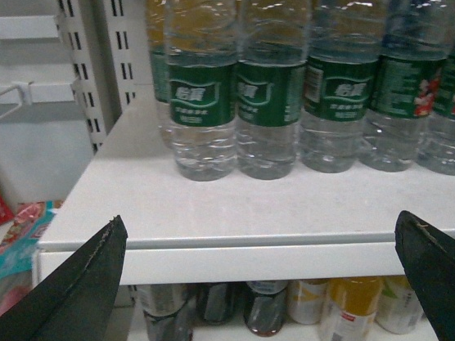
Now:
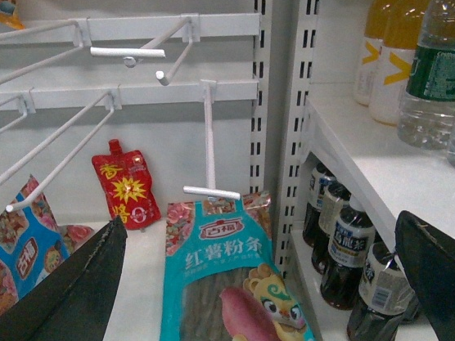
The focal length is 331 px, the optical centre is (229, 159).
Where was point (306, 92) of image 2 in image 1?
[133, 94]
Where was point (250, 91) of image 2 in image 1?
[65, 92]
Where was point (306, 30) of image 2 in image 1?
[117, 32]
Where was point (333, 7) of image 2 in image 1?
[138, 9]
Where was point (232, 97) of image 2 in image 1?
[49, 99]
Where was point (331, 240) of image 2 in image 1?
hidden
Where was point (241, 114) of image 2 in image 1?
[73, 116]
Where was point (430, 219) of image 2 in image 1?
[90, 221]
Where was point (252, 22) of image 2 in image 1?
[48, 24]
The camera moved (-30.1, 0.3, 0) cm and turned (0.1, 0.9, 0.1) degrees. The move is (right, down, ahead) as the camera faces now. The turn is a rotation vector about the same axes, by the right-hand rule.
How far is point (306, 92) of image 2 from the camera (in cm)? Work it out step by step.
In image 1: (133, 94)
Lens distortion: small
Without the rotation = (133, 94) rotated by (-0.1, -0.9, -0.1) degrees = (127, 94)
Disparity in x = 127 − 306 = -179 px
Pixels from centre = 127 − 229 = -102 px
Depth = (focal length × move right − pixels from centre × move ahead) / disparity = (331 × (-30.1) − (-102) × 0) / (-179) = (-9963.1 − 0) / (-179) = -9963.1 / (-179) = 55.7 cm
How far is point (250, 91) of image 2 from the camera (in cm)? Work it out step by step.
In image 1: (65, 92)
Lens distortion: small
Without the rotation = (65, 92) rotated by (-0.1, -0.9, -0.1) degrees = (58, 92)
Disparity in x = 58 − 250 = -192 px
Pixels from centre = 58 − 229 = -171 px
Depth = (focal length × move right − pixels from centre × move ahead) / disparity = (331 × (-30.1) − (-171) × 0) / (-192) = (-9963.1 − 0) / (-192) = -9963.1 / (-192) = 51.9 cm
